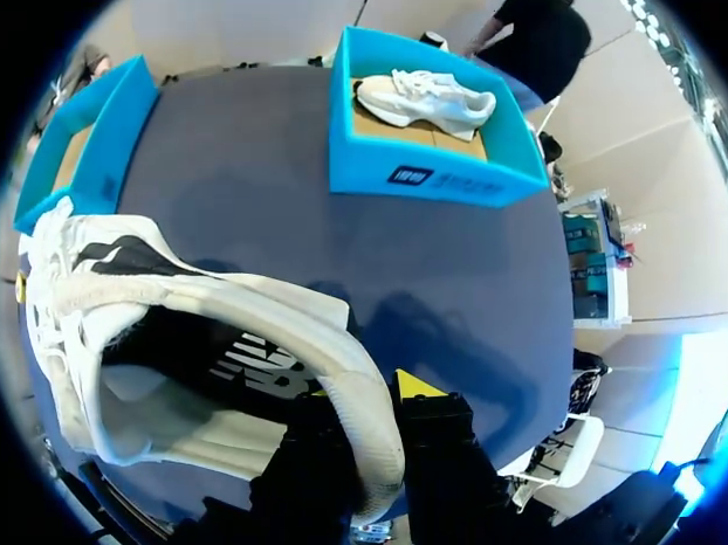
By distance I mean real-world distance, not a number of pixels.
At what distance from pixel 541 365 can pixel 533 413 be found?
13.2 cm

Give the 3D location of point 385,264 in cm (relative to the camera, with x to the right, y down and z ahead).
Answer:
(3.3, -1.2, 37.9)

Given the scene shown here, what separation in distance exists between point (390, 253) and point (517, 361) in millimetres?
373

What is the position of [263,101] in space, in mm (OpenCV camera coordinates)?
(-195, -324, 356)

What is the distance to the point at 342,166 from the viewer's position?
0.295 metres

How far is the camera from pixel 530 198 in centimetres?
51.7

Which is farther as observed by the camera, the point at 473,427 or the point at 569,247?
the point at 569,247

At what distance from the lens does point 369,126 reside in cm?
39.9

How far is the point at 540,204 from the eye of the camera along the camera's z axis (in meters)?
0.528

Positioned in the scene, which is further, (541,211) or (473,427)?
(541,211)

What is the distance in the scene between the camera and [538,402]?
0.449 meters

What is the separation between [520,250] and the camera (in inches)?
18.67

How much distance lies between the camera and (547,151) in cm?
124.7

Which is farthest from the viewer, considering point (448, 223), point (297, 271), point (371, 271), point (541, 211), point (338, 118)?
point (541, 211)

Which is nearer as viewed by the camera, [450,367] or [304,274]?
[304,274]

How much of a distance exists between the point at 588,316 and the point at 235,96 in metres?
1.761

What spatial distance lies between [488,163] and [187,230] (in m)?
0.452

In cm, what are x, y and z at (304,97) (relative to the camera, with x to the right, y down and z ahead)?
(-12.0, -33.7, 37.9)

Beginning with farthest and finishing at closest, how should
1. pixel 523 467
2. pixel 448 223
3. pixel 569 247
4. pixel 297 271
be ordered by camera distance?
pixel 569 247 → pixel 523 467 → pixel 448 223 → pixel 297 271

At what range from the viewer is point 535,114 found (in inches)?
60.75

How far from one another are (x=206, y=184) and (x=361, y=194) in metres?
0.256

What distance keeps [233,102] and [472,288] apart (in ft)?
1.906

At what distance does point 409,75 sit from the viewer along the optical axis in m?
0.329
